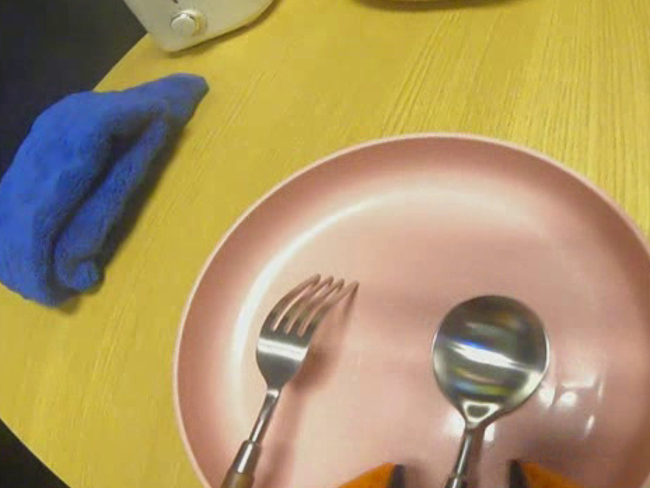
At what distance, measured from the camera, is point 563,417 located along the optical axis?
0.136 meters

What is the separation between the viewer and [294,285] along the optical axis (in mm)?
210

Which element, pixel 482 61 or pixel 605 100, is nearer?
pixel 605 100

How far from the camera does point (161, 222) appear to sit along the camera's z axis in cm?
28.4

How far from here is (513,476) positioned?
11.7 cm

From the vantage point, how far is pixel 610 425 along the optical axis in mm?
125

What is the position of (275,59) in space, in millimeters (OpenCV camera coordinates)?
(-50, -167, 335)

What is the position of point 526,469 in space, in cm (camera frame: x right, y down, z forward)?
(6.0, 8.4, 11.8)

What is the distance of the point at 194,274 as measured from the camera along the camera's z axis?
0.824 ft

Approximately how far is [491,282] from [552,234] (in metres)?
0.035

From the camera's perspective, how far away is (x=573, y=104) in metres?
0.213

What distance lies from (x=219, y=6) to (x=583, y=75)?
0.314 meters

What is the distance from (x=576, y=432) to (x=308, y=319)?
118 millimetres

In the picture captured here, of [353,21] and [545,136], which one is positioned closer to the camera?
[545,136]

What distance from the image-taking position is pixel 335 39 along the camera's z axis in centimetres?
32.3

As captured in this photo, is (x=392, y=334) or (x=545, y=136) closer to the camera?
(x=392, y=334)

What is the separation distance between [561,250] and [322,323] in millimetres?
108
